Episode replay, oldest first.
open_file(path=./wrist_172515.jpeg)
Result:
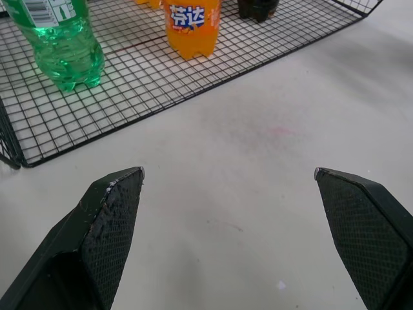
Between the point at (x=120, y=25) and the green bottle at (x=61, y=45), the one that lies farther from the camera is the point at (x=120, y=25).
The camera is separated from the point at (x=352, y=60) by thirty-one centimetres.
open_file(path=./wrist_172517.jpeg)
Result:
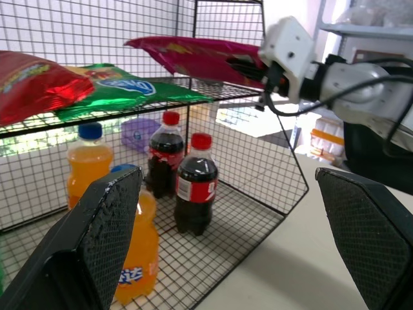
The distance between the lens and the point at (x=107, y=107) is twenty centimetres.
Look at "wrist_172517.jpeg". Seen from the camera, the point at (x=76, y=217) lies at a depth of six centimetres.
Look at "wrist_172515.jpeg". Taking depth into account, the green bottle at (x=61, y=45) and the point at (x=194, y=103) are thirteen centimetres apart.
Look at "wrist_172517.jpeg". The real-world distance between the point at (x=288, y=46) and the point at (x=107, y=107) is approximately eighteen centimetres.
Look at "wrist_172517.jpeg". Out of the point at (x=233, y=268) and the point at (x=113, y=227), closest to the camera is the point at (x=113, y=227).
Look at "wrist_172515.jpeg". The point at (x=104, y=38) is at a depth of thirty-two centimetres.
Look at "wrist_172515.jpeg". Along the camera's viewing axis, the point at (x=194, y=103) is twenty-five centimetres out.
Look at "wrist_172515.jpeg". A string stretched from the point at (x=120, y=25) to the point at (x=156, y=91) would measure fifteen centimetres.
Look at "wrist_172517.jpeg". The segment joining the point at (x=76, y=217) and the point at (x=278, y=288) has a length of thirty-two centimetres.
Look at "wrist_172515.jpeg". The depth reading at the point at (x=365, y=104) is twenty-six centimetres.
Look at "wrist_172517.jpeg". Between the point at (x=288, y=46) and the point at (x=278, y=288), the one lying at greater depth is the point at (x=278, y=288).
